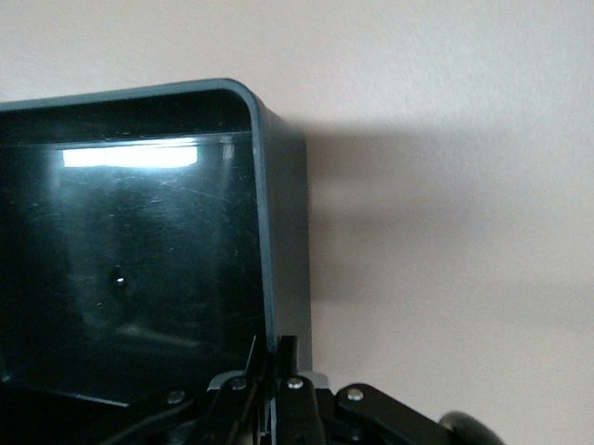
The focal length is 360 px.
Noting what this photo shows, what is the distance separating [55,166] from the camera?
0.899 feet

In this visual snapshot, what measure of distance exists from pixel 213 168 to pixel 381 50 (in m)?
0.130

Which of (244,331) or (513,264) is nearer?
(513,264)

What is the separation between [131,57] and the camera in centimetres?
24.9

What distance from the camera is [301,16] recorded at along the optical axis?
0.716ft

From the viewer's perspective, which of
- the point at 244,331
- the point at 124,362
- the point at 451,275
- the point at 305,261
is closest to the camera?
the point at 305,261

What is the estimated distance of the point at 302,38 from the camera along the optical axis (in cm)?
22.1

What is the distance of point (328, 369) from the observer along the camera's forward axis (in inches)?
10.95

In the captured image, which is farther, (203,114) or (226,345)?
(226,345)

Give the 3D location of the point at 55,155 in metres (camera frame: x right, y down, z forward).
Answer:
(-0.186, -0.052, 0.271)

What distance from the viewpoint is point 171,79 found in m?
0.247

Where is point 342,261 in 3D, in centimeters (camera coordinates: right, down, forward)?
(3.1, 2.7, 25.4)

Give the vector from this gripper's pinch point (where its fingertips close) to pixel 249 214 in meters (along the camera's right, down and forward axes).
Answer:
(-0.023, -0.066, 0.081)

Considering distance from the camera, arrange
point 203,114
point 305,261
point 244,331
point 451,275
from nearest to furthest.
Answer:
point 203,114 → point 305,261 → point 451,275 → point 244,331

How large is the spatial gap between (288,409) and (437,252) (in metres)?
0.169

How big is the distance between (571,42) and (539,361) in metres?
0.196

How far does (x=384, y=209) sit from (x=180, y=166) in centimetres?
14.3

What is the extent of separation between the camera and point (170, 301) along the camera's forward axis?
0.924 ft

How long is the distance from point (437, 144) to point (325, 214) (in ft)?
0.276

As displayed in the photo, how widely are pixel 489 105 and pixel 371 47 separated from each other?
77 mm

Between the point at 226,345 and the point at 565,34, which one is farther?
the point at 226,345

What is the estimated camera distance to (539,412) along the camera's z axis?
247mm

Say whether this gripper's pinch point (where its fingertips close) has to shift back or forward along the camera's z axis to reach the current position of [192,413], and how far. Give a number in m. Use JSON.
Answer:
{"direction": "back", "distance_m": 0.056}

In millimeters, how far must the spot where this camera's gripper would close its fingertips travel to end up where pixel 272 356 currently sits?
22

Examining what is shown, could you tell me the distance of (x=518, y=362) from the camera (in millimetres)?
242

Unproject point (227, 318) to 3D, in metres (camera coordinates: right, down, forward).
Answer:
(-0.054, 0.071, 0.271)

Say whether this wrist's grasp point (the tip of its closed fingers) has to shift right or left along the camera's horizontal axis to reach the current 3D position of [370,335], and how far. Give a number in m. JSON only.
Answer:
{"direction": "right", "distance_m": 0.063}
